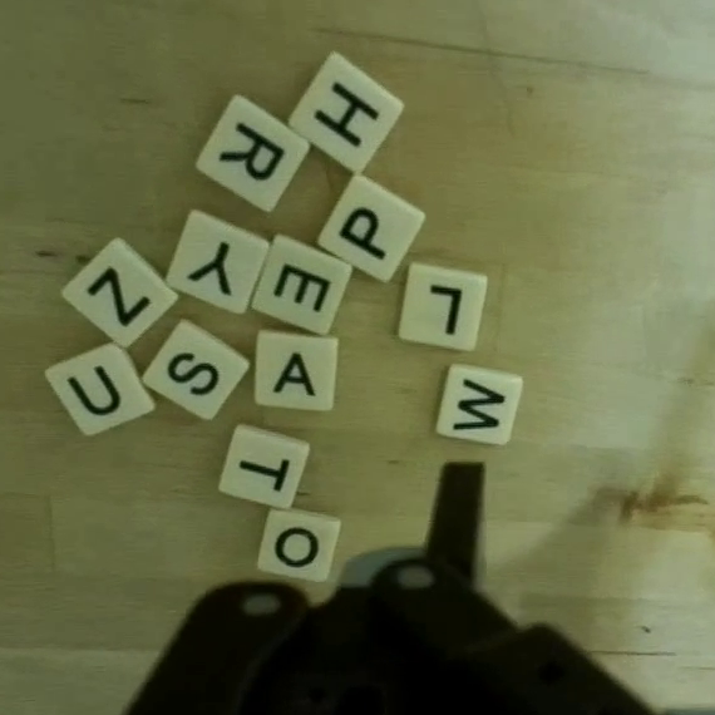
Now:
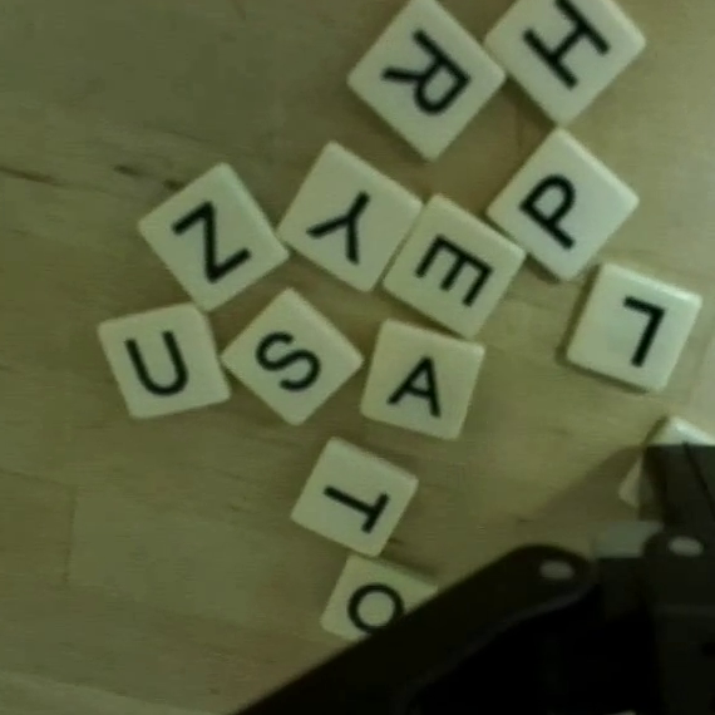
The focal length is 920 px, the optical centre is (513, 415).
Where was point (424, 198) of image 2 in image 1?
[269, 239]
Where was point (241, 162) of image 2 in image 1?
[129, 234]
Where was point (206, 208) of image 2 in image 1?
[110, 273]
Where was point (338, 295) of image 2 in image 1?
[221, 319]
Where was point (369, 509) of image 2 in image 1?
[276, 473]
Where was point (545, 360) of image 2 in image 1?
[384, 340]
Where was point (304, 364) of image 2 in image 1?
[205, 373]
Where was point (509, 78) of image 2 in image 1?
[312, 145]
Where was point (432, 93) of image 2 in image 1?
[258, 165]
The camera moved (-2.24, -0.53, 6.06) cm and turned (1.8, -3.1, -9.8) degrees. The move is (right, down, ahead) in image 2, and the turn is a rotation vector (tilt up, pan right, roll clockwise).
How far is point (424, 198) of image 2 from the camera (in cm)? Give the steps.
Match in image 1: (269, 239)
Lens distortion: small
With the camera's turn undone = (269, 239) rotated by (-1.8, 3.1, 9.8) degrees = (353, 237)
Shift in x = 353 - 424 = -71 px
Pixels from centre = 353 - 513 = -160 px
Depth = (focal length * move right - pixels from centre * move ahead) / shift = (920 * (-2.24) - (-160) * 6.06) / (-71) = (-2060.8 - (-969.6)) / (-71) = -1091.2 / (-71) = 15.4 cm
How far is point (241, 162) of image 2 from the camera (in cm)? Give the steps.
Match in image 1: (129, 234)
Lens distortion: small
With the camera's turn undone = (129, 234) rotated by (-1.8, 3.1, 9.8) degrees = (221, 210)
Shift in y = 210 - 162 = 48 px
Pixels from centre = 210 - 415 = -205 px
Depth = (focal length * move down - pixels from centre * move ahead) / shift = (920 * (-0.53) - (-205) * 6.06) / 48 = (-487.6 - (-1242.3)) / 48 = 754.7 / 48 = 15.7 cm
